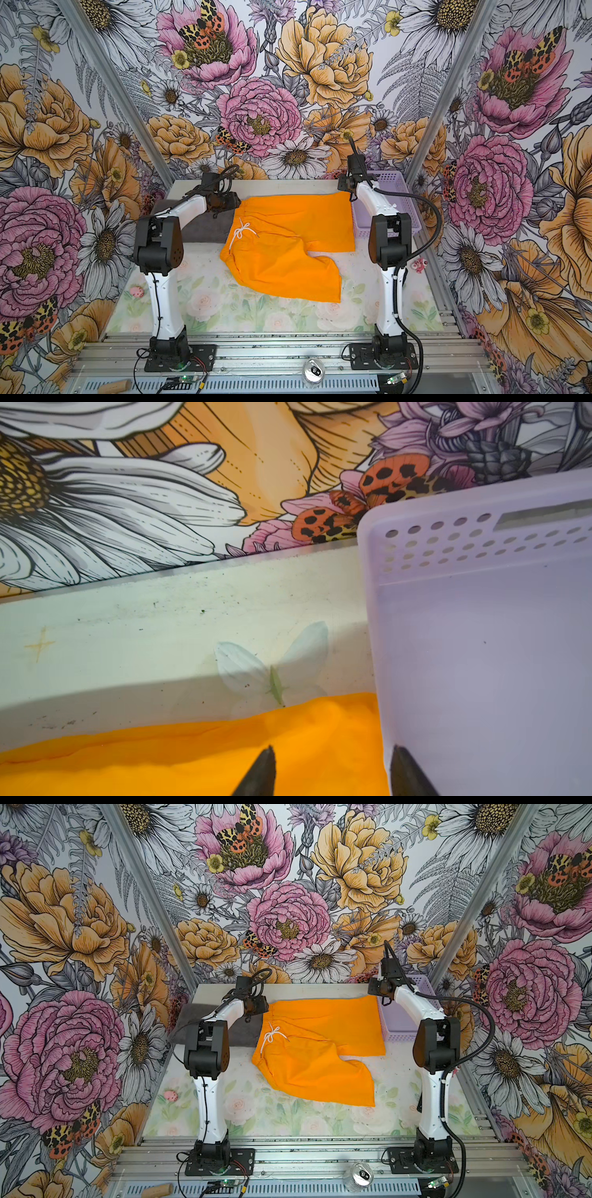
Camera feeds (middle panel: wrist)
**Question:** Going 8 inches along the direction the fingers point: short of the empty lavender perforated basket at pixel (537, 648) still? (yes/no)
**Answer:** No

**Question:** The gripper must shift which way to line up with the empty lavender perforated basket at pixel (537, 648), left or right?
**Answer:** Right

